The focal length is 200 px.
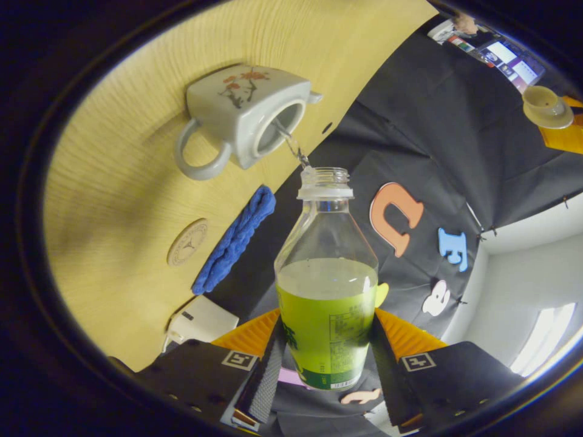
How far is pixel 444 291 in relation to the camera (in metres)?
0.83

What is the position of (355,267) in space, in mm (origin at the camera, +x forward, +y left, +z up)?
(89, -31, -27)

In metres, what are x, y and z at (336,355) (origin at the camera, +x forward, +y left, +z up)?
(0.086, -0.021, -0.092)

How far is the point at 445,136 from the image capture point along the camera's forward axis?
2.092 ft

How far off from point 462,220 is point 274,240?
1.21 metres

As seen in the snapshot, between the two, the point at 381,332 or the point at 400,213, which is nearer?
the point at 381,332

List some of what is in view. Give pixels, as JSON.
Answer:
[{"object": "teapot lid", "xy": [544, 106]}]

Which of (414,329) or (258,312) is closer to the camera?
(414,329)

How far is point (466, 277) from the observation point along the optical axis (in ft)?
2.93

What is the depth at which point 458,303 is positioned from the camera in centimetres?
85.1

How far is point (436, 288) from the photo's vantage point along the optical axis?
2.676 feet

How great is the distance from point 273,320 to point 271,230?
1.938ft

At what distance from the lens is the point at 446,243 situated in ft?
2.87

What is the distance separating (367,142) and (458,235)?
2.968ft

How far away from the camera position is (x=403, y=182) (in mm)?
846

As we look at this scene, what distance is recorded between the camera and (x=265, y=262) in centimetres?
67.6

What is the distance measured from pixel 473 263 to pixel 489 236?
39.0 cm

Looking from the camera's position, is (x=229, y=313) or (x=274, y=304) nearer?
(x=229, y=313)
